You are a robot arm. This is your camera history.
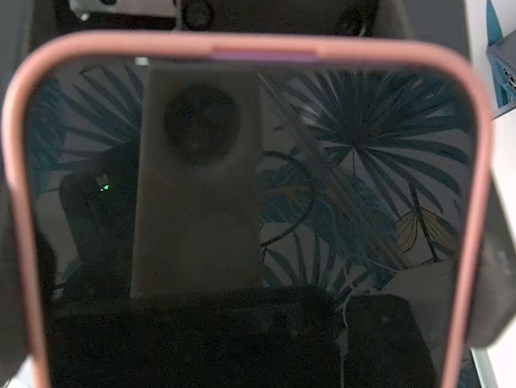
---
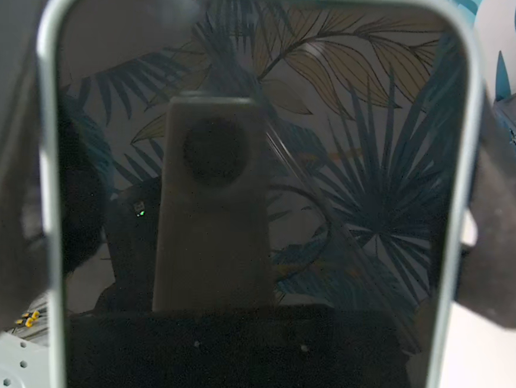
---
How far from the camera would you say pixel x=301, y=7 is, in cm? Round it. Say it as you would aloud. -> seven centimetres
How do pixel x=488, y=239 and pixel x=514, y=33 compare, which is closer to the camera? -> pixel x=488, y=239
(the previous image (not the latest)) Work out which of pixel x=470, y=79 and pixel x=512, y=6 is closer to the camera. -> pixel x=470, y=79
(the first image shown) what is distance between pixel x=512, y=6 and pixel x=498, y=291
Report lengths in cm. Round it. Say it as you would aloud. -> fifty-four centimetres
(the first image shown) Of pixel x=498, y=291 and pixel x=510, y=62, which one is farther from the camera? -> pixel x=510, y=62
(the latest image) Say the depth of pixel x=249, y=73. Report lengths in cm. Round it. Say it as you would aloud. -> seven centimetres
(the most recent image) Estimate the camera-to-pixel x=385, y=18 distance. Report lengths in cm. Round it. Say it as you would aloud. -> seven centimetres
